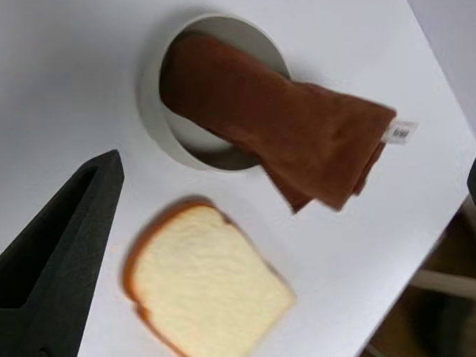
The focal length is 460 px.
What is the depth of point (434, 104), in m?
0.574
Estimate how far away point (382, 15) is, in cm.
52.4
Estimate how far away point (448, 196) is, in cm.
58.6
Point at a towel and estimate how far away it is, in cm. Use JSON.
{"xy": [287, 122], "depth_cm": 30.8}
